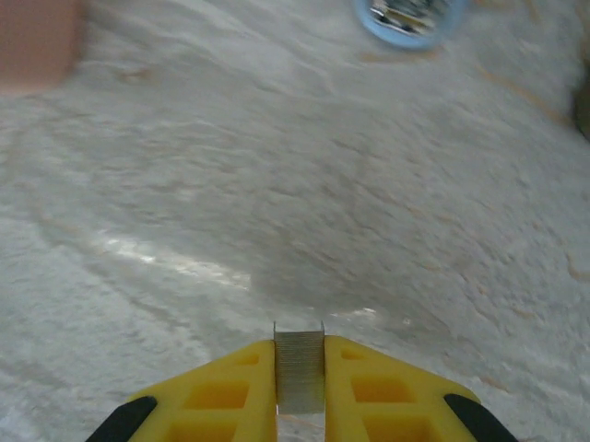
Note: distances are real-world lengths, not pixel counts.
How far would I have to move to get from pixel (253, 245) to pixel (24, 139) in a straight line? Answer in a sentence. -> The direct distance between pixel (253, 245) and pixel (24, 139) works out to 8.2 cm.
Distance of pixel (401, 327) relative to pixel (234, 217)? Answer in a sentence. -> The direct distance between pixel (234, 217) and pixel (401, 327) works out to 6.8 cm.
Camera distance of pixel (85, 159)? Answer in a sentence. -> Along the camera's viewing axis, pixel (85, 159) is 11.7 cm out.
